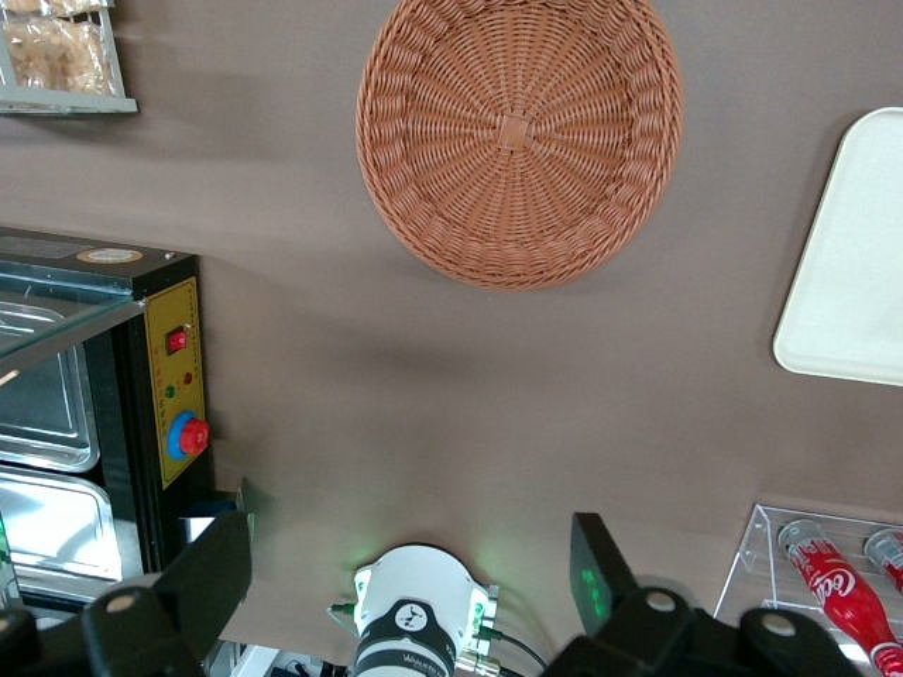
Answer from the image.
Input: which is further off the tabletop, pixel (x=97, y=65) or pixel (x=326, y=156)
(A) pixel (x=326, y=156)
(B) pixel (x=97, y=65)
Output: B
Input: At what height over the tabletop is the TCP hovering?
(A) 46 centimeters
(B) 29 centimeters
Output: A
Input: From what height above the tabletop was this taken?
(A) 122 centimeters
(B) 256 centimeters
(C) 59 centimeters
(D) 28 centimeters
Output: C
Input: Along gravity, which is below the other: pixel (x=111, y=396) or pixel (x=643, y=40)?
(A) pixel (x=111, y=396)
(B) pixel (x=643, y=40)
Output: B
